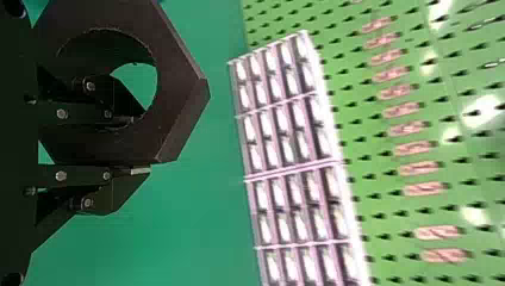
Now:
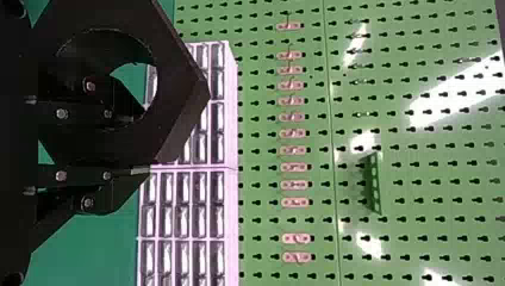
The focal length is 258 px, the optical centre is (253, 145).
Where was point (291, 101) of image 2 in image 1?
[390, 74]
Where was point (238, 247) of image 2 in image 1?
[363, 249]
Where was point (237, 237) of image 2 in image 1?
[359, 238]
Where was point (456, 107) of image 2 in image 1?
out of view
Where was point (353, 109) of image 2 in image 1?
[478, 60]
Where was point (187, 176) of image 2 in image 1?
[293, 178]
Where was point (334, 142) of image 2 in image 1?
[460, 108]
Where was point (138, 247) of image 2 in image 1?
[258, 256]
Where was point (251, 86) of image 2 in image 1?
[339, 71]
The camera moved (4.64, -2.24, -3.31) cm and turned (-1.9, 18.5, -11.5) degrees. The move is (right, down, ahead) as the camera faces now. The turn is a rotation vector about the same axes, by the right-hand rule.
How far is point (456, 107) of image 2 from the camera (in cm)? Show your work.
In image 1: out of view, so can't triangulate
Estimated depth ≈ 72.2 cm
